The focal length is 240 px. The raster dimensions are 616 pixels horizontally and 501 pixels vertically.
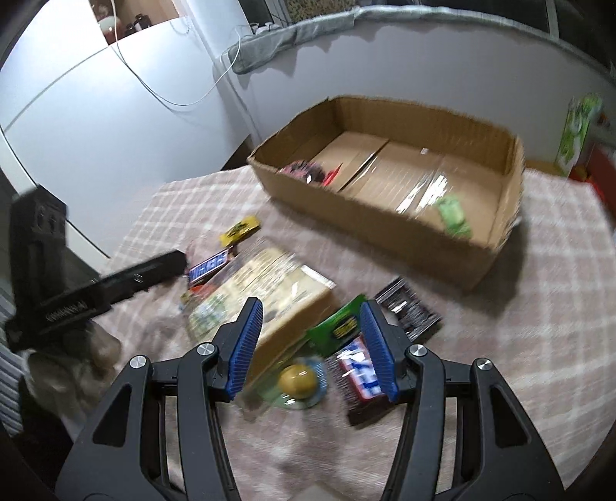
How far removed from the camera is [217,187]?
352 mm

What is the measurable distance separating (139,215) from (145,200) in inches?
2.04

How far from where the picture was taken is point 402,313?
0.157 m

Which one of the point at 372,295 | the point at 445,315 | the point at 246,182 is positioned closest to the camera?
the point at 445,315

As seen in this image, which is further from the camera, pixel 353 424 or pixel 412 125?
pixel 412 125

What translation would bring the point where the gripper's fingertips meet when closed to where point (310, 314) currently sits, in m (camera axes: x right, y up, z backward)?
(0.000, -0.010, -0.024)

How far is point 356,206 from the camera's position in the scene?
165mm

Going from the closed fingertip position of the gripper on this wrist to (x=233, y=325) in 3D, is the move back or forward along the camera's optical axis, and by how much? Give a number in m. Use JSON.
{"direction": "back", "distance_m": 0.035}

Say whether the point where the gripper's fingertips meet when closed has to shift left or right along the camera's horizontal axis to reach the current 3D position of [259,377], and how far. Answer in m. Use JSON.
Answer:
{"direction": "left", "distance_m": 0.037}

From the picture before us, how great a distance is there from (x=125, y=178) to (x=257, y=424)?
1.719 ft

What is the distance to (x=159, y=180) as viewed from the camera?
48.2 cm

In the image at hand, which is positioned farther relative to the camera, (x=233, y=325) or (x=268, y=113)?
(x=268, y=113)

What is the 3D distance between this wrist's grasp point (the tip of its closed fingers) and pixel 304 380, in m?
0.056

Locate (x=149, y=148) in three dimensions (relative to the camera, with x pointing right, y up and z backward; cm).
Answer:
(-37.9, 22.5, -43.7)

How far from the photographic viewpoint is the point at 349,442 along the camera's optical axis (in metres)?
0.117

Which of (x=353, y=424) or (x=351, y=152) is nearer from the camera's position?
(x=353, y=424)

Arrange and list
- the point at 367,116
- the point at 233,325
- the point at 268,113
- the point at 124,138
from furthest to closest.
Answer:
the point at 268,113 → the point at 124,138 → the point at 367,116 → the point at 233,325

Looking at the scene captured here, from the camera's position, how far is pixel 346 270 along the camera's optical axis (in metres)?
0.203

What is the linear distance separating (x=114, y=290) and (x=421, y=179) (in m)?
0.283

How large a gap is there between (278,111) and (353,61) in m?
0.299

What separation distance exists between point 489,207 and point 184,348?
1.086ft

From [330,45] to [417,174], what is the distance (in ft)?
1.636

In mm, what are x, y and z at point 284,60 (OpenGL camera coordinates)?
(-69, 518, -526)

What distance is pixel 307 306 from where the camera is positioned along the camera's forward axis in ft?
0.496

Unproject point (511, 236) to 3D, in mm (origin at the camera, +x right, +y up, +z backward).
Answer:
(190, 6, -163)

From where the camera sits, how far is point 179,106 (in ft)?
1.609

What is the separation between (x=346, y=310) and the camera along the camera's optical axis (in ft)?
0.480
